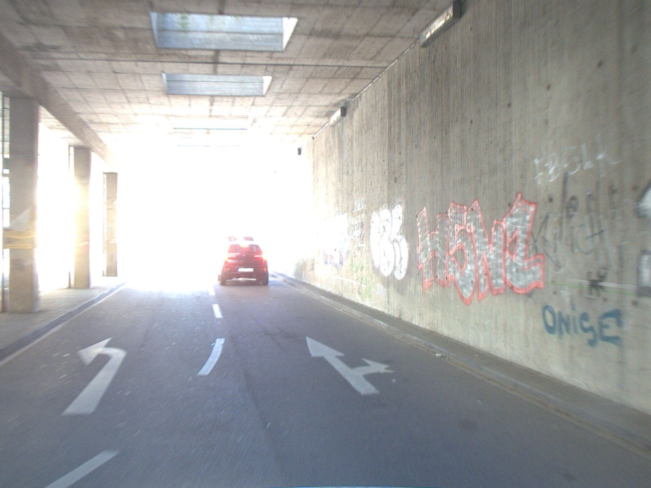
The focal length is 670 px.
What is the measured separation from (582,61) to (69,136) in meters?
13.9

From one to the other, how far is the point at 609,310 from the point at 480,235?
10.2 feet

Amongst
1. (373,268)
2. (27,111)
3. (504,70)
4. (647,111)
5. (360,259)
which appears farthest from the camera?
(360,259)

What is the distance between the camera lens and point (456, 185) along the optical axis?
33.7 ft

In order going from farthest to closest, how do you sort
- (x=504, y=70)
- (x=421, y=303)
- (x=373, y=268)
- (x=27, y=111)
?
(x=373, y=268), (x=27, y=111), (x=421, y=303), (x=504, y=70)

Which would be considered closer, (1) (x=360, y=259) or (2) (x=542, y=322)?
(2) (x=542, y=322)

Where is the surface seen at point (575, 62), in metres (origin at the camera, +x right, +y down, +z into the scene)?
(2.66, -1.84, 7.07)

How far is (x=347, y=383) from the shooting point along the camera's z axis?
7745 millimetres

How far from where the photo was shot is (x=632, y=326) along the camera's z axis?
6.14 metres

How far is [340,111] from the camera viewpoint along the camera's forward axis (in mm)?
17947

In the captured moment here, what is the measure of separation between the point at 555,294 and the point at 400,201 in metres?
5.91

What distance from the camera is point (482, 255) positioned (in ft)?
30.9

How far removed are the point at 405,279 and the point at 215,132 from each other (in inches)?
405

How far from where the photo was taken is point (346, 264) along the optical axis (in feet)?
59.1

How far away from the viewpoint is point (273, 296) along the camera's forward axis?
66.9 ft

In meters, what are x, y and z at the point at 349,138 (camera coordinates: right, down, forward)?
(0.63, -2.66, 17.57)

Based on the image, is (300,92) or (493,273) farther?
(300,92)

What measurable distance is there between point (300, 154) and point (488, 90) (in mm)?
16838

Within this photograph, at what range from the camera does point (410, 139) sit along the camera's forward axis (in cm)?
1246

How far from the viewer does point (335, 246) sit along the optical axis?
19445mm

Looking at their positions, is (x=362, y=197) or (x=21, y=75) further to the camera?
(x=362, y=197)

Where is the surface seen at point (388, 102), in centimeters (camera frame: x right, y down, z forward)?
(131, -284, 1396)

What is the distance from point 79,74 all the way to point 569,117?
1019 centimetres
